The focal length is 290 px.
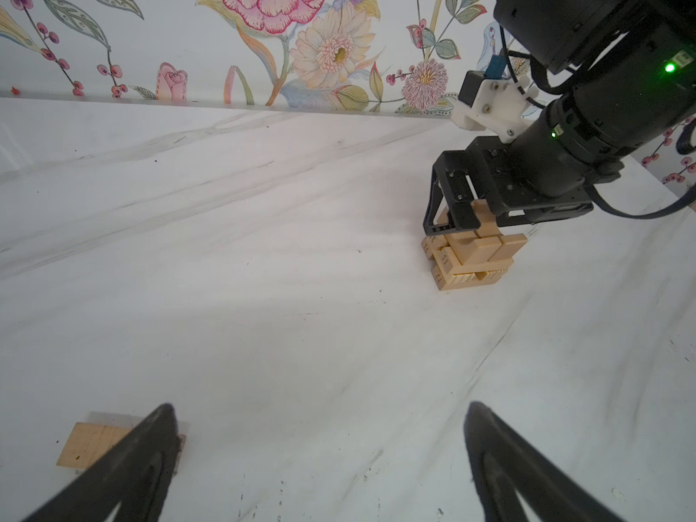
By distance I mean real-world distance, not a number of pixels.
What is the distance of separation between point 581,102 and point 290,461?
0.311m

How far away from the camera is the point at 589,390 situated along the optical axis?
31.9cm

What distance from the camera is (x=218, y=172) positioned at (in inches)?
14.79

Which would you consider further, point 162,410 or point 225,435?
point 225,435

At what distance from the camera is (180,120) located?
418 millimetres

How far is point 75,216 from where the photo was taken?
0.295 m

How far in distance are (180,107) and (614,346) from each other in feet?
2.128

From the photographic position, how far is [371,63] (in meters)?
0.517

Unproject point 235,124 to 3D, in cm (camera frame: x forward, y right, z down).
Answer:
(43.9, -17.7, -20.0)

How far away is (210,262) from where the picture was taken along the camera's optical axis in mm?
301

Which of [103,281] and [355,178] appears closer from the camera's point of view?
[103,281]

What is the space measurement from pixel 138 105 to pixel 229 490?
49.4 cm

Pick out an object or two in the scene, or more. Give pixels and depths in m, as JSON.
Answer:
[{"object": "loose wood block", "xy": [89, 445], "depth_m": 0.191}]

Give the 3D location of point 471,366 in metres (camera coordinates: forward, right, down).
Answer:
(0.304, 0.119, 0.097)

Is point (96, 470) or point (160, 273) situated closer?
point (96, 470)

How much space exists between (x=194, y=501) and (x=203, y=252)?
20.4 cm

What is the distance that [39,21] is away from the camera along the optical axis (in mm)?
356

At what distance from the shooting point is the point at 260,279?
0.999 ft
